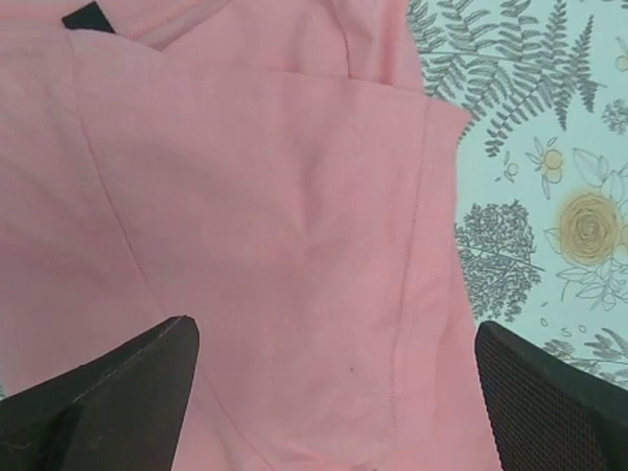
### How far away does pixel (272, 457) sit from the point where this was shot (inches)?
About 10.0 inches.

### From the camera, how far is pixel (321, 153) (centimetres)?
25.6 centimetres or so.

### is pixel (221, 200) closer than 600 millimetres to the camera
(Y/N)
Y

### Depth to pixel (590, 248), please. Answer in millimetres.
Roughly 293 millimetres from the viewpoint.

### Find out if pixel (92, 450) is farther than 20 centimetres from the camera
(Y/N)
N

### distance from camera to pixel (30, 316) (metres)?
0.236 metres, roughly.

